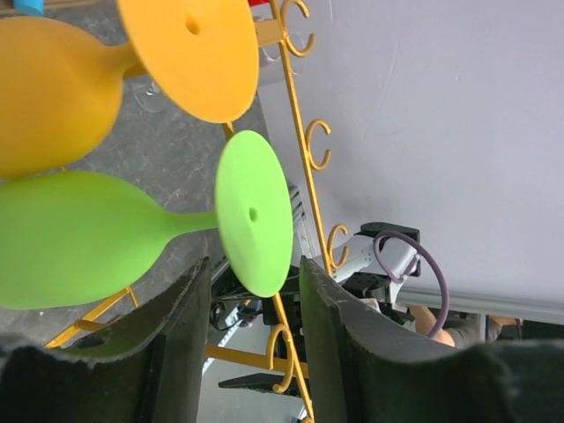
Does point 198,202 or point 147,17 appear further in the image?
point 198,202

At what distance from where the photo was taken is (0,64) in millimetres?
157

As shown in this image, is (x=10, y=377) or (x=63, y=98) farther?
(x=63, y=98)

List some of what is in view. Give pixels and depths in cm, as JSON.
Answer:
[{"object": "green bowl", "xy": [56, 238], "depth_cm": 18.3}]

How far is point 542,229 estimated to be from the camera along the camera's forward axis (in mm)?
752

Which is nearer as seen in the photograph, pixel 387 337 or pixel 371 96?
pixel 387 337

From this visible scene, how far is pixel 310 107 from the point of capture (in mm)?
813

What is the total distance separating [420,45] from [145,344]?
734 mm

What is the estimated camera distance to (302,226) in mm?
915

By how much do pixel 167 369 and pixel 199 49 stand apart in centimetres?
11.8

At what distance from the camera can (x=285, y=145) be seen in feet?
2.870

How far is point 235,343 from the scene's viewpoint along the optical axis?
2.395ft

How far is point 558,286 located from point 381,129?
0.479 m

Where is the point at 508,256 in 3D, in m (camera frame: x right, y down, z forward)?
(0.463, 0.092, 0.807)

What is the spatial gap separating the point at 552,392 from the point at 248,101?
15.3 cm

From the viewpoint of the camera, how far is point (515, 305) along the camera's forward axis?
0.835 m

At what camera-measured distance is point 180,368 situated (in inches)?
3.18

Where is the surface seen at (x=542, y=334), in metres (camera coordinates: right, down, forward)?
(0.604, 0.286, 0.914)
